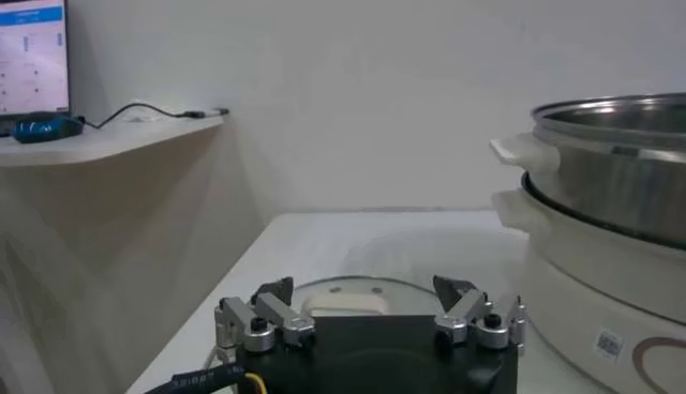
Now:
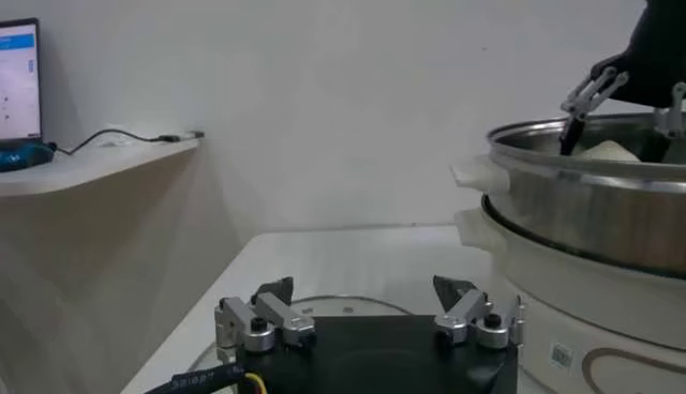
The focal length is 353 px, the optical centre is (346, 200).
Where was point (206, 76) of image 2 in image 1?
[231, 52]
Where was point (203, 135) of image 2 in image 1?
[228, 112]
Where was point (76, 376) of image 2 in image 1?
[102, 346]
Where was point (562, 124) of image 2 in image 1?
[612, 104]
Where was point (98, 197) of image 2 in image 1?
[123, 173]
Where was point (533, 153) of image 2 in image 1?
[586, 127]
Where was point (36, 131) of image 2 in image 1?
[65, 105]
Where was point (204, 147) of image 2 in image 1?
[228, 124]
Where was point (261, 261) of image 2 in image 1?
[284, 240]
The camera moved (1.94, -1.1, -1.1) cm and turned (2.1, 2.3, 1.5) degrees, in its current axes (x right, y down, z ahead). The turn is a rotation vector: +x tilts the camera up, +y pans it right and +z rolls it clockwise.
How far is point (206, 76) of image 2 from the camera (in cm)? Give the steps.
In image 1: (231, 52)
Lens distortion: small
With the camera's turn undone = (231, 52) rotated by (-2.1, -2.3, -1.5) degrees = (213, 68)
Parallax in y = 68 − 76 = -8 px, too small to triangulate
Depth by eye ≈ 68.1 cm
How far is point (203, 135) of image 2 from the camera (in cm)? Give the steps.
In image 1: (228, 112)
Lens distortion: small
With the camera's turn undone = (228, 112) rotated by (-2.1, -2.3, -1.5) degrees = (211, 128)
Parallax in x = 211 − 203 = 8 px, too small to triangulate
Depth by eye ≈ 71.2 cm
